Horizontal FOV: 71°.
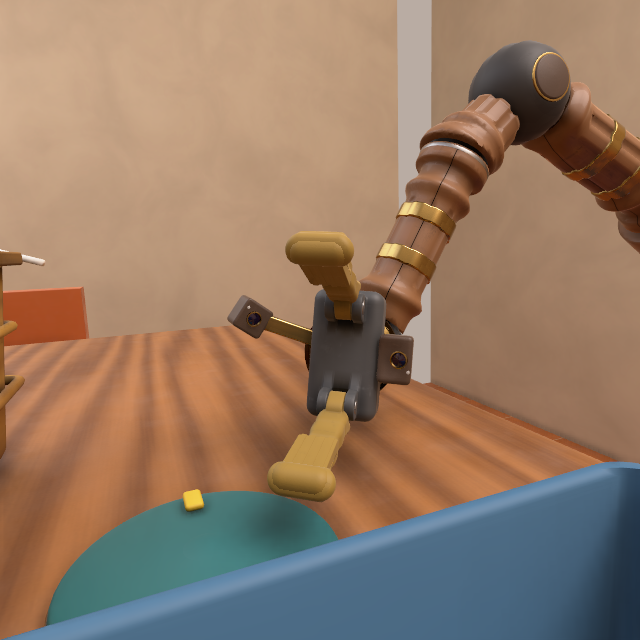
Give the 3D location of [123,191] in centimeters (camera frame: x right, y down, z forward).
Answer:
(-93.2, -61.0, 213.9)

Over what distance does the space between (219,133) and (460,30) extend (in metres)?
1.420

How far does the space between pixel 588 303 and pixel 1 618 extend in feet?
6.932

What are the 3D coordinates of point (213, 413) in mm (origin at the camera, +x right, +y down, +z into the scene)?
(-106, 93, 448)

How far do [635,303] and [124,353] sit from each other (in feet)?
5.897

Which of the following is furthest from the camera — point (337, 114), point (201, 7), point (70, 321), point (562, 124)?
point (337, 114)

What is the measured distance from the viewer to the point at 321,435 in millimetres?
251

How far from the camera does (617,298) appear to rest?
176.6cm

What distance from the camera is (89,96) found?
2038 mm

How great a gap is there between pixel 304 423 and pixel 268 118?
2266 millimetres

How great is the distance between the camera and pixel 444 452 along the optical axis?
0.346 meters

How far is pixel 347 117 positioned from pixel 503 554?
2715 mm

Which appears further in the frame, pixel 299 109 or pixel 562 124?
pixel 299 109

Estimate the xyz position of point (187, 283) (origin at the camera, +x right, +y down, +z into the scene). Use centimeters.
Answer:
(-67.7, -18.6, 230.2)

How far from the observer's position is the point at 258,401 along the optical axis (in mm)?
480

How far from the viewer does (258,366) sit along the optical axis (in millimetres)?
630

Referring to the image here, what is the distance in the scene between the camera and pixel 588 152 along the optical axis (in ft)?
1.514

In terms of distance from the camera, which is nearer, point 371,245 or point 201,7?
point 201,7

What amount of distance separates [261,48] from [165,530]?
8.387 ft

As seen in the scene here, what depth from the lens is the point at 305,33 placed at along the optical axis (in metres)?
2.369

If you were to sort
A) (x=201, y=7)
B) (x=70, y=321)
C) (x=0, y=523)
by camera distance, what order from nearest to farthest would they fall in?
1. (x=0, y=523)
2. (x=70, y=321)
3. (x=201, y=7)

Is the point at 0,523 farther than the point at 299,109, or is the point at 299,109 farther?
the point at 299,109

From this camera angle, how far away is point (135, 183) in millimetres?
2154
